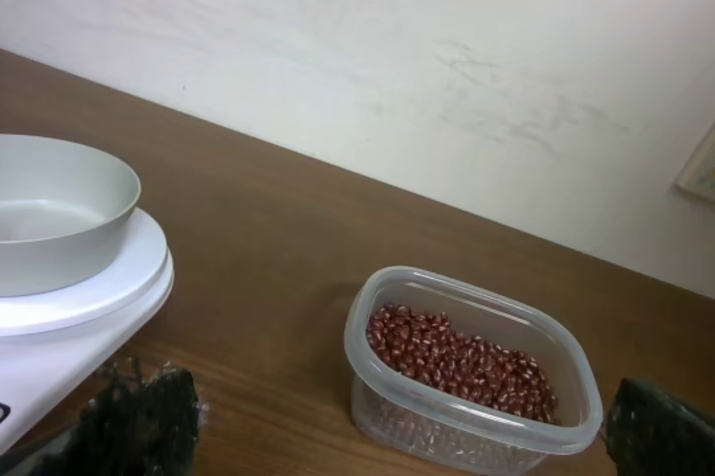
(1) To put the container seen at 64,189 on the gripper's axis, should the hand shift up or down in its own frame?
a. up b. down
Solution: b
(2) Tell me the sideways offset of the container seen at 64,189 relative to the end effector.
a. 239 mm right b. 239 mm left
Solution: b
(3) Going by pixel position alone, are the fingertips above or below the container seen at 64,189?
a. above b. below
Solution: b
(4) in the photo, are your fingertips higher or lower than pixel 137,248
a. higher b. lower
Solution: b
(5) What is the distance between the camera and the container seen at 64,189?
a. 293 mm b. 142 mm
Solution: a
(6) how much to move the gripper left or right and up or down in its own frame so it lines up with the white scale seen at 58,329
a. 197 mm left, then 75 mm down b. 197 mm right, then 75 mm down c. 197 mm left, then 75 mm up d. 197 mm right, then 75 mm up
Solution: a
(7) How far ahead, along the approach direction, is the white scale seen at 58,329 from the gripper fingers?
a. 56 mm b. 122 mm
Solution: b
